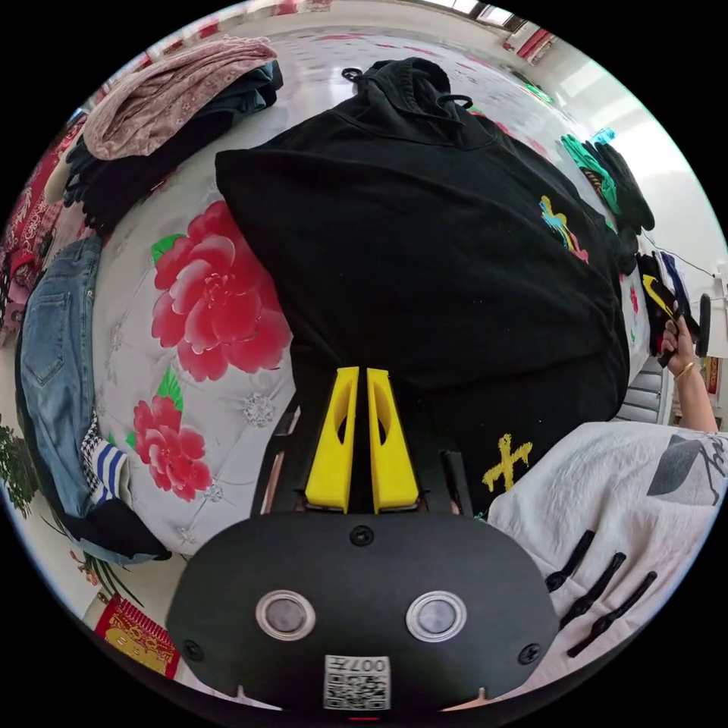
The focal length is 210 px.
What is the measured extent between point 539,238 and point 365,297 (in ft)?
0.765

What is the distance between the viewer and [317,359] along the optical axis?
0.580 feet

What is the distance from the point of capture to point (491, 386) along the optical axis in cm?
18.9

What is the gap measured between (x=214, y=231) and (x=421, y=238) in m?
0.216

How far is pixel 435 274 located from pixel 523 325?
0.111 meters

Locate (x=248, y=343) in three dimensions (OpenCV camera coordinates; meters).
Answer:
(-0.111, -0.024, 0.176)

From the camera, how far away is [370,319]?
0.177 metres

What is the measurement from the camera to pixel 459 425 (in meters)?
0.188

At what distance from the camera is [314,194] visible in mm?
157

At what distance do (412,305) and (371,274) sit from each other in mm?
44

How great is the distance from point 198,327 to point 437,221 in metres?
0.255

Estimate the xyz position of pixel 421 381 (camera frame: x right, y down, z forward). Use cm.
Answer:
(4.7, 0.9, 18.6)

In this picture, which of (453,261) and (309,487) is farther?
(453,261)

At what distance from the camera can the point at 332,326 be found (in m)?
0.175

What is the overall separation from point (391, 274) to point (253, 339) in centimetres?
13.6

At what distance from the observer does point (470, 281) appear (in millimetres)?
173

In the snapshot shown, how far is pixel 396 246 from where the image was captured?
0.548 ft

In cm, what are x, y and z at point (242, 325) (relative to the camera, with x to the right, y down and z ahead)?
(-11.7, -4.1, 17.4)

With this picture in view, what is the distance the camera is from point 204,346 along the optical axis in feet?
0.557
